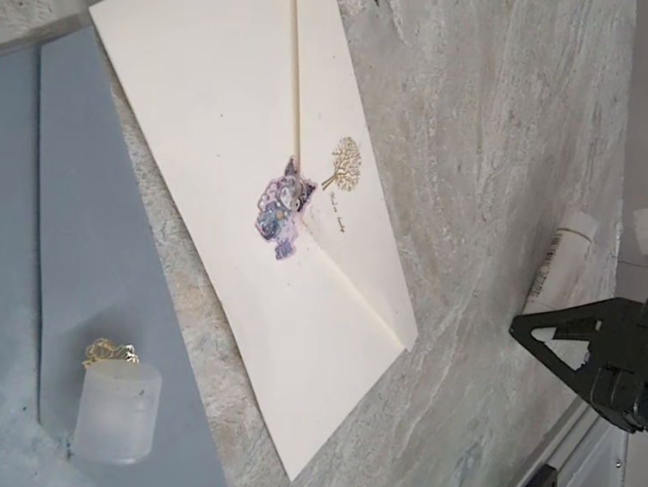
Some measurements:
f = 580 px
Operator: What is the depth value of the spot at (18,47) in mm? A rough figure will do.
Robot: 159
Operator: Let me know the depth of the spot at (432,377). [mm] A rough figure will do.
Robot: 378
Operator: Is the spot at (175,191) nearer than 93mm to the camera or not?
Robot: nope
Operator: ok so the spot at (132,429) and the spot at (285,277), which one is further away from the camera in this shot
Robot: spot at (285,277)
Operator: Estimate how far from the lens the spot at (441,158) is. [mm] A rough figure will do.
Robot: 340
Operator: Could you estimate how far the spot at (629,305) is from the camera in mm? A rough figure will do.
Robot: 387
